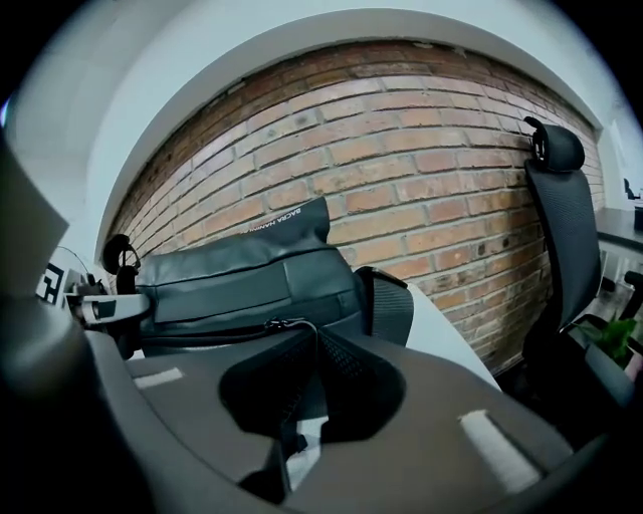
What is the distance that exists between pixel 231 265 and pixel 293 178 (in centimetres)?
27.6

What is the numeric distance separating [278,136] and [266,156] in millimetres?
59

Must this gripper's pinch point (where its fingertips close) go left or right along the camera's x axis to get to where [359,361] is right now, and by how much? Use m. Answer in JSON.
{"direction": "right", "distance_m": 0.027}

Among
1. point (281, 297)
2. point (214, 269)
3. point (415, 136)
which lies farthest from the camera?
point (415, 136)

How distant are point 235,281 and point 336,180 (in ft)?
0.961

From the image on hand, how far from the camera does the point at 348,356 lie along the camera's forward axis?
7.7 cm

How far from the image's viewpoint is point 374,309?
12.0 cm

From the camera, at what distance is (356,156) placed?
0.977 feet

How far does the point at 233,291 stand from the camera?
0.121 metres

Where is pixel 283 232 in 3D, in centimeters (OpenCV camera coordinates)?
(-3.5, -2.1, 14.2)

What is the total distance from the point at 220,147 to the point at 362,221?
45.6cm

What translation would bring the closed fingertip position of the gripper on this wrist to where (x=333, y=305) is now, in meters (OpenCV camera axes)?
(0.017, -0.011, 0.016)

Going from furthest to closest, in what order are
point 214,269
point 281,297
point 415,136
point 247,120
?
point 247,120 → point 415,136 → point 214,269 → point 281,297

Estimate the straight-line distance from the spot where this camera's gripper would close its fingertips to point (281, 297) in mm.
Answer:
32

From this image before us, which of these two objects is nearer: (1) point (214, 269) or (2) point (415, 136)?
(1) point (214, 269)

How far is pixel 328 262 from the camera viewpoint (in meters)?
0.120

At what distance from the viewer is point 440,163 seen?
0.264 metres

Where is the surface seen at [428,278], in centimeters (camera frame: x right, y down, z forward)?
(26.6, 5.9, 32.7)

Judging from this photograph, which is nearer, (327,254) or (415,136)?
(327,254)

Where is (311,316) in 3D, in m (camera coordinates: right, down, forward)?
(-0.007, 0.051, 0.120)

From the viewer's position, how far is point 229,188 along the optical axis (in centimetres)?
36.4

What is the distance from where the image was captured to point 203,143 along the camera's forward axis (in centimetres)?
34.6

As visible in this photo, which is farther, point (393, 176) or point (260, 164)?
point (260, 164)

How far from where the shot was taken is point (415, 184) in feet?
0.947

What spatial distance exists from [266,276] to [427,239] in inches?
13.80

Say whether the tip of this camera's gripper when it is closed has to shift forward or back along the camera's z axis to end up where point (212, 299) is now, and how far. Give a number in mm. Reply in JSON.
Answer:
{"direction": "forward", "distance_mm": 21}

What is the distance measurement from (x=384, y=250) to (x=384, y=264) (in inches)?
1.32
